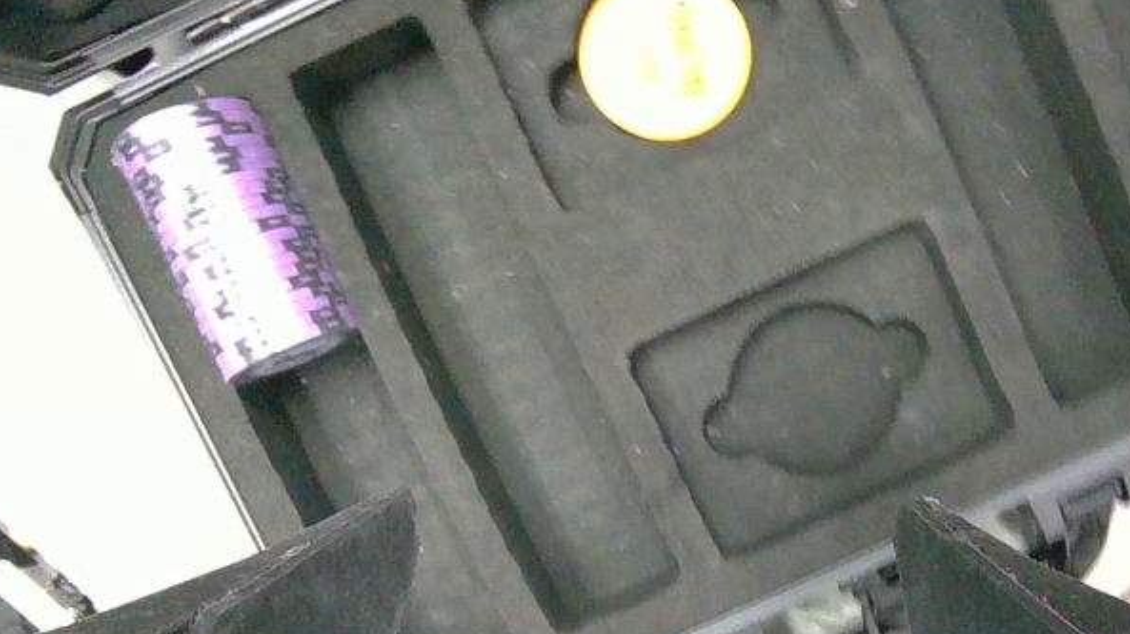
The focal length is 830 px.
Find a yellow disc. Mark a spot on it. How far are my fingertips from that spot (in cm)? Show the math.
Where the fingertips would meet: at (651, 511), depth ≈ 14.9 cm
Yellow disc: at (665, 40), depth ≈ 23.8 cm
Forward = object depth − fingertip depth = 23.8 − 14.9 = 8.9 cm
Right of the fingertips ≈ 0.1 cm
Down from the fingertips ≈ -12.5 cm
Straight-line distance = √(forward² + right² + down²) = √(8.9² + 0.1² + (-12.5)²) = 15.3 cm
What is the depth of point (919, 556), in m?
0.134
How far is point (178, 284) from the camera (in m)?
0.217
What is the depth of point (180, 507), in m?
0.285
